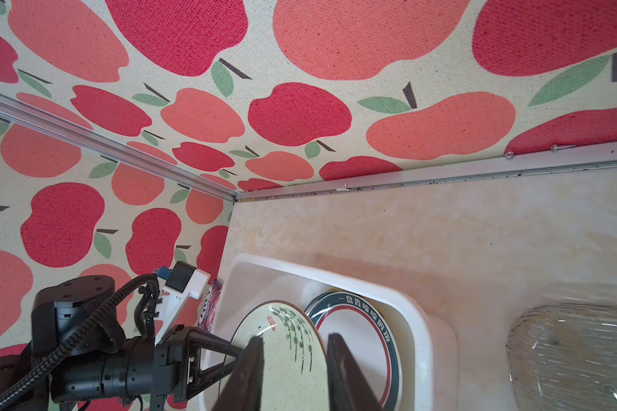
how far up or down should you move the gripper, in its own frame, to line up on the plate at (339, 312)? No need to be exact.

down by 24 cm

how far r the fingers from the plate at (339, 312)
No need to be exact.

35 cm

